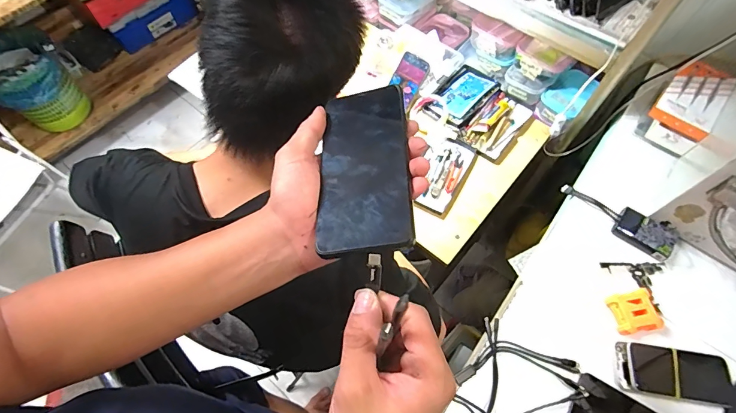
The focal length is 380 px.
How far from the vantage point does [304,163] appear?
11.95 inches

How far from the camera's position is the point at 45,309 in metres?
0.296

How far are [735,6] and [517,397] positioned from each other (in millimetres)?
881

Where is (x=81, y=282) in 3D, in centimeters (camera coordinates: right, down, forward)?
(-23.4, 6.2, 31.1)

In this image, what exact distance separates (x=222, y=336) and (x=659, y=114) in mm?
867

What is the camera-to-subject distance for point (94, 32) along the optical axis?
5.550 feet

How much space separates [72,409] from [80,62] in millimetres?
2032

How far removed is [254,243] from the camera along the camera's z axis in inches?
11.65

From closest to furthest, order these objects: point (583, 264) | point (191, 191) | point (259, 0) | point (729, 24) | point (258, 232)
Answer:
point (258, 232) < point (259, 0) < point (191, 191) < point (583, 264) < point (729, 24)

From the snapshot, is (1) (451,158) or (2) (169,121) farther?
(2) (169,121)

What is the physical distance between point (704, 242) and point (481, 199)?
38.6 centimetres

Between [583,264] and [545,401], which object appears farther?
[583,264]

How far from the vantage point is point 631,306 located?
24.38 inches

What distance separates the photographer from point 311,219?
0.964 ft

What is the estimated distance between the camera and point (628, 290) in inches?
25.35

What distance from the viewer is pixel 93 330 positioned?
296 millimetres

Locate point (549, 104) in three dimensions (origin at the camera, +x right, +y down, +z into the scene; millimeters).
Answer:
(449, -252, 942)

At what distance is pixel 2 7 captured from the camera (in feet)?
3.588

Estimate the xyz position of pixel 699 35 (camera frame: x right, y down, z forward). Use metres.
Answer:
(0.716, -0.371, 0.823)

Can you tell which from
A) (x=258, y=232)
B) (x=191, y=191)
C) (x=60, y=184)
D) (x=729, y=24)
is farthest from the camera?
(x=60, y=184)

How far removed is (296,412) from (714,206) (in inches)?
41.00

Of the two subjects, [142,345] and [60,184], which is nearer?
[142,345]

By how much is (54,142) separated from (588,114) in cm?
187.8
